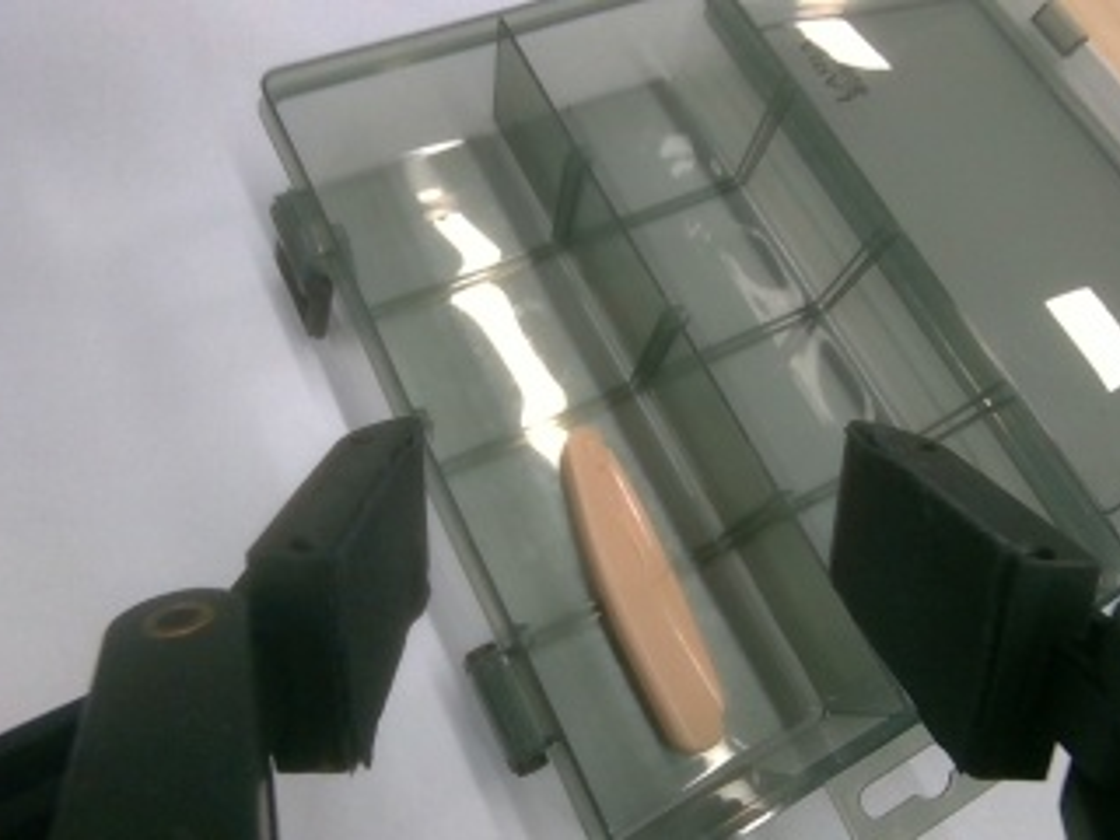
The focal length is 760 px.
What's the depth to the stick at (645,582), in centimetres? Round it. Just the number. 18
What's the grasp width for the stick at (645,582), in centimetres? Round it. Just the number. 2
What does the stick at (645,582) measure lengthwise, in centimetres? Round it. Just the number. 8
